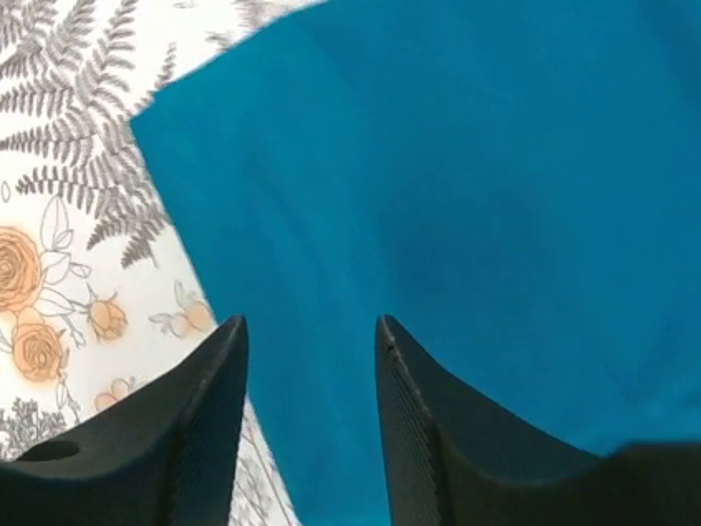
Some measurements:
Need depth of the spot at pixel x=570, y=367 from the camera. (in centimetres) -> around 22.2 cm
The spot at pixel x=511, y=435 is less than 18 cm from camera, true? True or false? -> true
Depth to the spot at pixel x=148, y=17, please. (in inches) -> around 10.7 in
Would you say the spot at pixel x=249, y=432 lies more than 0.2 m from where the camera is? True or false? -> true
